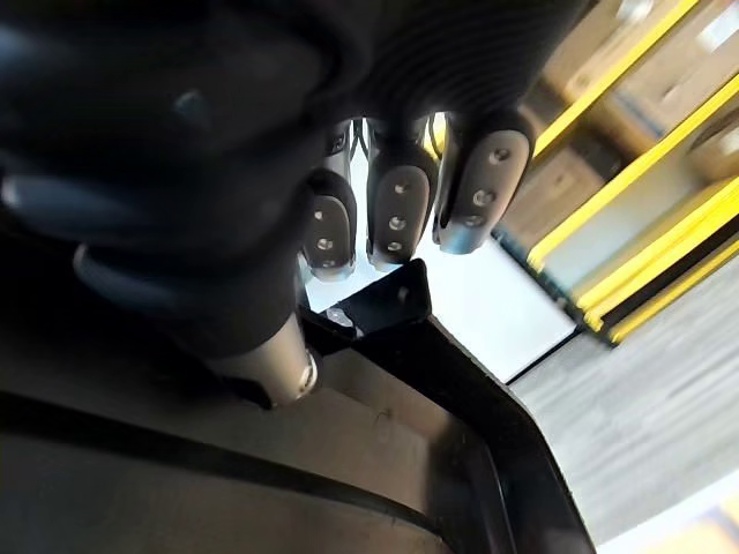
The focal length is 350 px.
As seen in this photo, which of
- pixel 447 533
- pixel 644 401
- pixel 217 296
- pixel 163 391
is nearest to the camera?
pixel 217 296

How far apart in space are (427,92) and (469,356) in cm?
11.2

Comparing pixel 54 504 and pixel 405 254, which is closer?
pixel 54 504

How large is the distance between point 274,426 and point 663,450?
1202 mm

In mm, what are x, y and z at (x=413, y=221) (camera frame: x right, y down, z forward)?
(19, -23, 114)

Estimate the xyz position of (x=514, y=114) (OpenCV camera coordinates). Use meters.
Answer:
(0.037, -0.041, 0.082)

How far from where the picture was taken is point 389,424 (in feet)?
0.49

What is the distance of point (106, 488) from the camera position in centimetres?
8.2

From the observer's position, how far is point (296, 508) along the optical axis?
0.12 metres

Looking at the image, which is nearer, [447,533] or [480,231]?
[480,231]

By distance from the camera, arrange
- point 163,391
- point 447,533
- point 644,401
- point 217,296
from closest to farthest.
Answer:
point 217,296
point 163,391
point 447,533
point 644,401

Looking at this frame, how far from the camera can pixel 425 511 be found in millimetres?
156

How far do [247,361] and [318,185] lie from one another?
5.1 cm

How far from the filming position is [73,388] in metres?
0.08

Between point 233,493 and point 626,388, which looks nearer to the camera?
point 233,493

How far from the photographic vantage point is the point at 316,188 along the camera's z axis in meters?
0.10

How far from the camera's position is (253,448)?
0.11 metres

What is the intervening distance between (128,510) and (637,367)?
1.66 m

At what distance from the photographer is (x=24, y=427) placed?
74 millimetres

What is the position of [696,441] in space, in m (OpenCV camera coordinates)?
(0.845, 0.380, 0.837)

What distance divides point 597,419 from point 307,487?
1.46 m

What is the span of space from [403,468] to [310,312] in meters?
0.08

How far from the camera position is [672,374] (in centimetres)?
111.0
